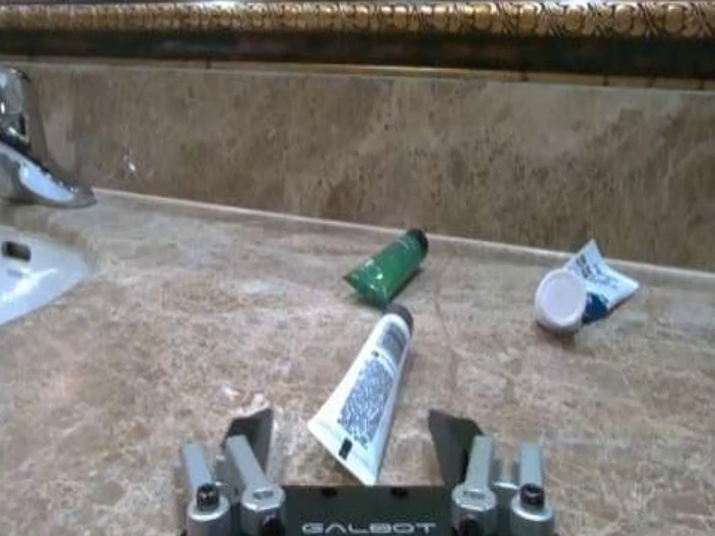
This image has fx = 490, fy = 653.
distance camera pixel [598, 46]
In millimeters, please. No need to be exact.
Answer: Roughly 452 millimeters.
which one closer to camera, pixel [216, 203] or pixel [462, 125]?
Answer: Should be pixel [462, 125].
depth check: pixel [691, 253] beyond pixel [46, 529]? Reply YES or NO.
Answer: YES
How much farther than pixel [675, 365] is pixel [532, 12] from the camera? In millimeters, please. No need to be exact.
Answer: Roughly 139 millimeters.
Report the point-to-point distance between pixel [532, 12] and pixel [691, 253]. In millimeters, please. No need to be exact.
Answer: That's roughly 224 millimeters.
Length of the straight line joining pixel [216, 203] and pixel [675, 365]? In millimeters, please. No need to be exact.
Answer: Around 475 millimeters, point to point.
